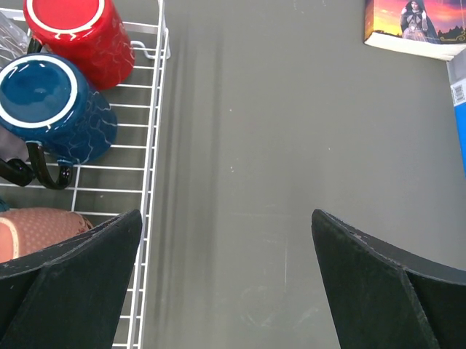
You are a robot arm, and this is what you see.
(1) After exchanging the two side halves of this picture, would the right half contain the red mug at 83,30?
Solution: yes
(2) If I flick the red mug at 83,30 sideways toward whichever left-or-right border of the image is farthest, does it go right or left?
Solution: right
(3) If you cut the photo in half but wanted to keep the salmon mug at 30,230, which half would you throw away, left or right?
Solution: right
